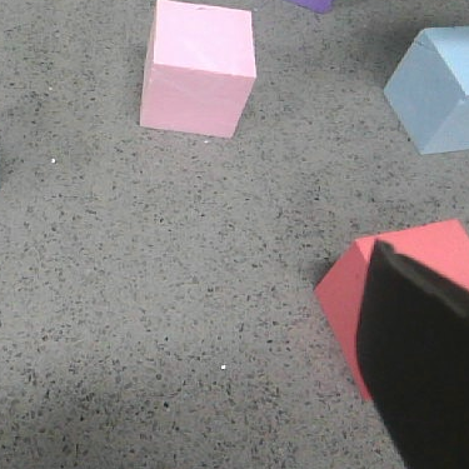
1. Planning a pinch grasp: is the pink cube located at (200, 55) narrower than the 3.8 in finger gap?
Yes
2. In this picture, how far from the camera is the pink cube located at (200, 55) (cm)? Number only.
36.5
